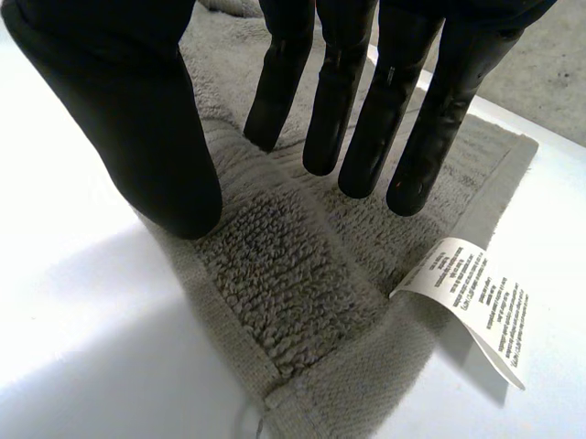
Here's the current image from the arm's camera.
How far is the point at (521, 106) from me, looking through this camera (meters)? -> Around 0.593 m.
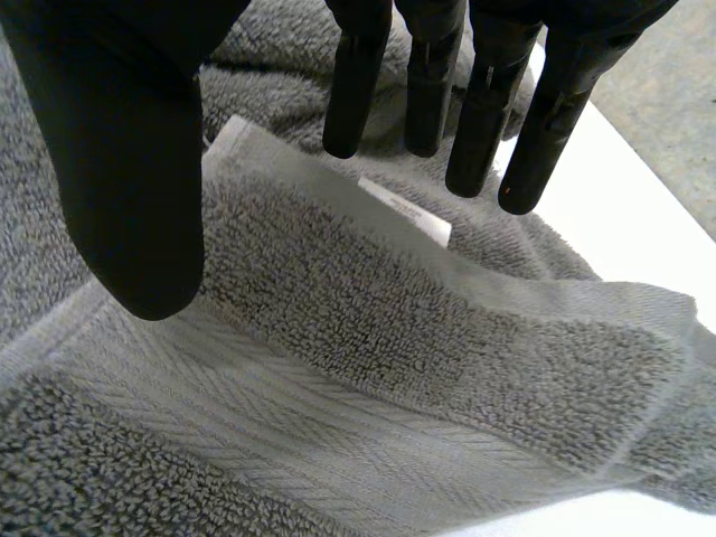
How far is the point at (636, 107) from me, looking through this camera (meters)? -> Around 0.623 m.
